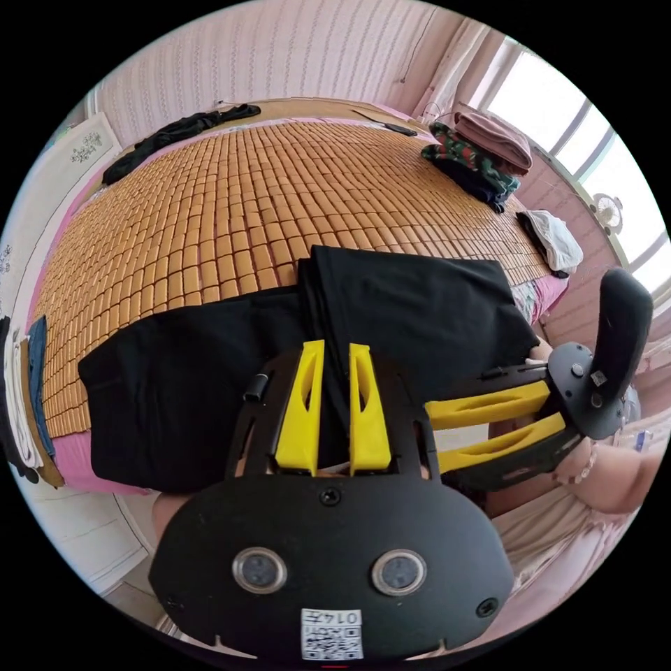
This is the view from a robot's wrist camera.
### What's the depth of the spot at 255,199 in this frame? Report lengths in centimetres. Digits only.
30

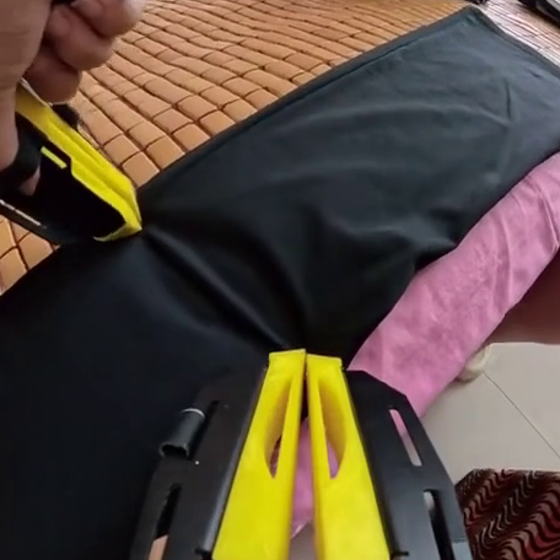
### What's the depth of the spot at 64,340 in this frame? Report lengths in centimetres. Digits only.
20

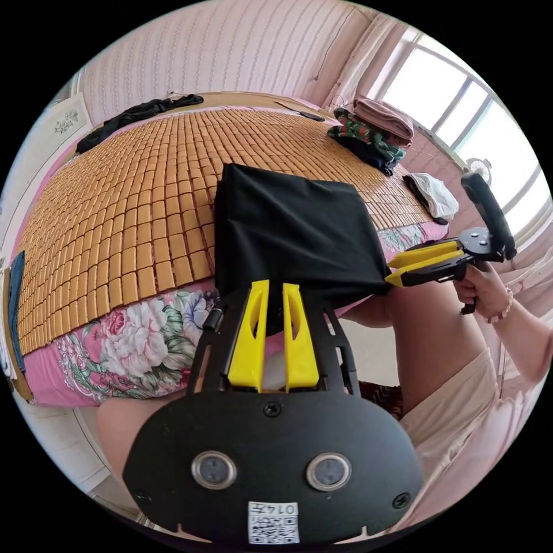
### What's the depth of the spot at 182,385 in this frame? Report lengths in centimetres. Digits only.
17

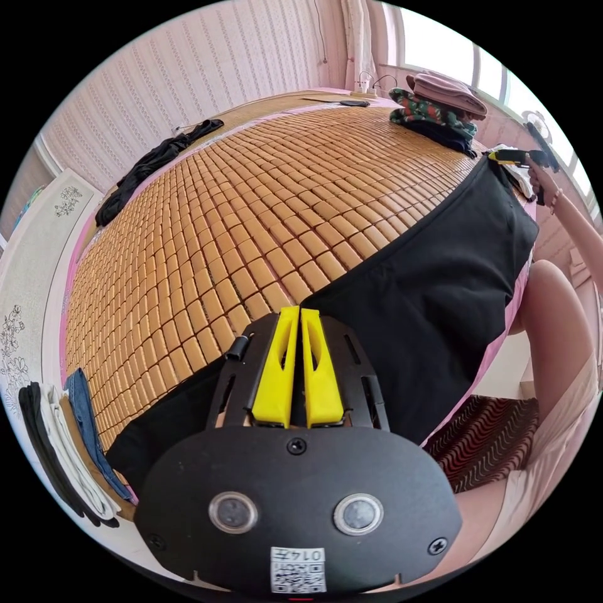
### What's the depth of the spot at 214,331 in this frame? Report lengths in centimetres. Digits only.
21

